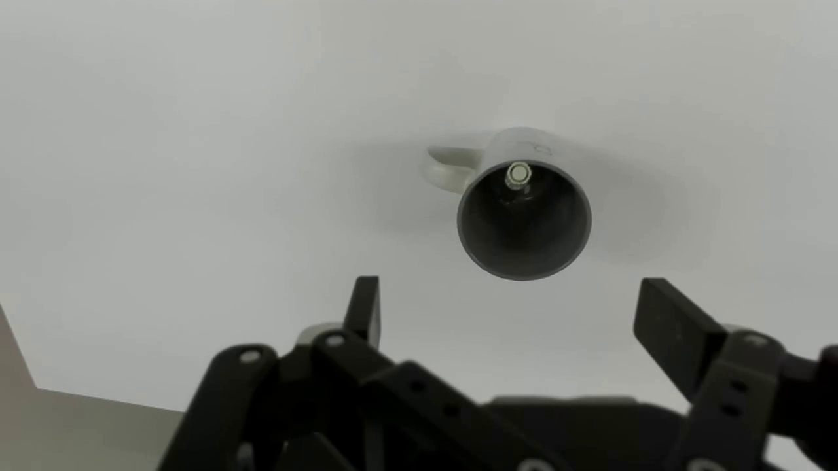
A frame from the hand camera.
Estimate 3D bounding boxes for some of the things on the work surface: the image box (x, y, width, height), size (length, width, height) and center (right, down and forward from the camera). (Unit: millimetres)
- white mug: [421, 128, 171, 153], [111, 84, 132], [62, -30, 358] mm

